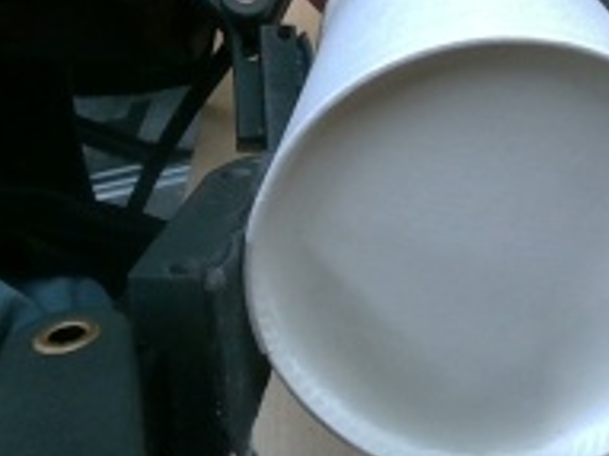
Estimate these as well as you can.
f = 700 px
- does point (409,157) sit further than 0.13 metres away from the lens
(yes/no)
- no
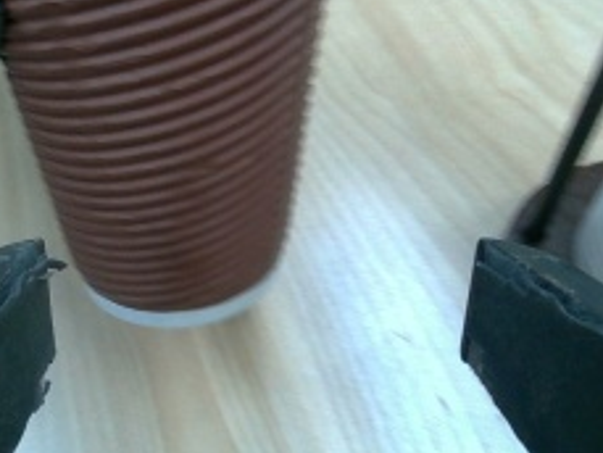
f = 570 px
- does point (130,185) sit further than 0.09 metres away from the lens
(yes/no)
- yes
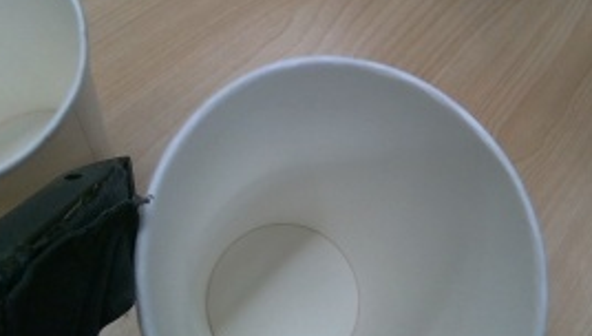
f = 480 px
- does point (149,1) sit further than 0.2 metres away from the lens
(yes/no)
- yes
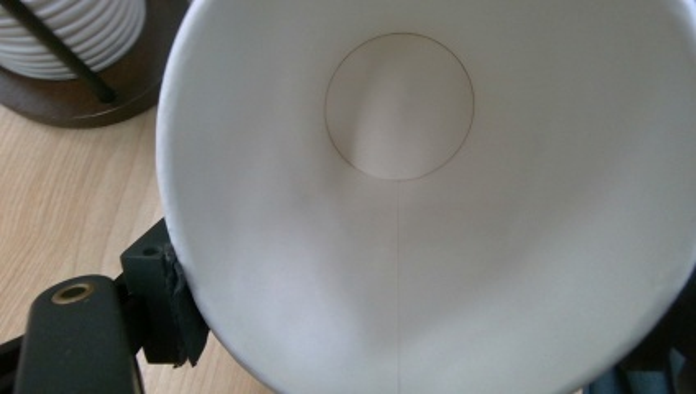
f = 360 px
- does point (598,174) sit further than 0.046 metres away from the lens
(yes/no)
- yes
